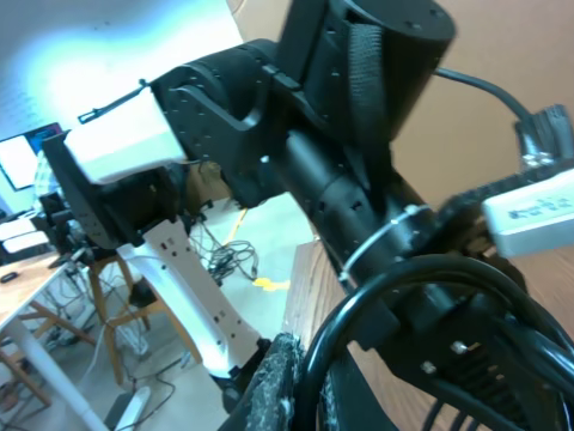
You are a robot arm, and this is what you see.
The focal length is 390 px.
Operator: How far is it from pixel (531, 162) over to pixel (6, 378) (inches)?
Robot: 122.1
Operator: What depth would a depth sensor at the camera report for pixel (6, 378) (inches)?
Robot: 97.7
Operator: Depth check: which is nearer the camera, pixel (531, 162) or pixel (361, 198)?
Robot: pixel (531, 162)
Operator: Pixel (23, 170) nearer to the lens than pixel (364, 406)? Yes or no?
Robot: no
